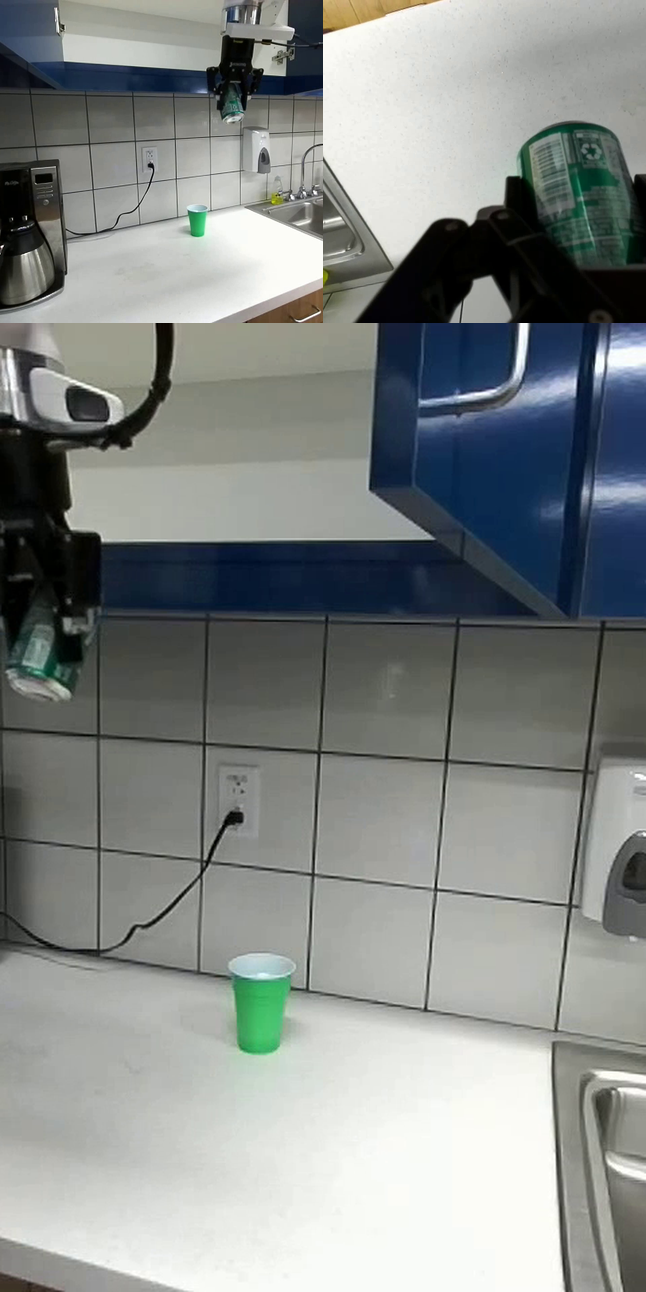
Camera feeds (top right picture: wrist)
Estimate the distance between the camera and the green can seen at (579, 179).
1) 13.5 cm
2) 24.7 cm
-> 1)
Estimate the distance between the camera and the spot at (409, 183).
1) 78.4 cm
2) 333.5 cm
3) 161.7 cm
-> 1)
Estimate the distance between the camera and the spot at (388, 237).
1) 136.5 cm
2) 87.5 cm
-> 2)
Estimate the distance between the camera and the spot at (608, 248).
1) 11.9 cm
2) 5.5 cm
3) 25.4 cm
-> 1)
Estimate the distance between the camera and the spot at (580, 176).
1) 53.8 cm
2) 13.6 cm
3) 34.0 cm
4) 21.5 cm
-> 2)
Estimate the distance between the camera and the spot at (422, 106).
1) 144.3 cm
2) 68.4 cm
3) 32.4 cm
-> 2)
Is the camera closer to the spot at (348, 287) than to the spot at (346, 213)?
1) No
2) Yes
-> 1)
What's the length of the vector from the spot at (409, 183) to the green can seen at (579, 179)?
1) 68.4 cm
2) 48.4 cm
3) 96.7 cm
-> 1)
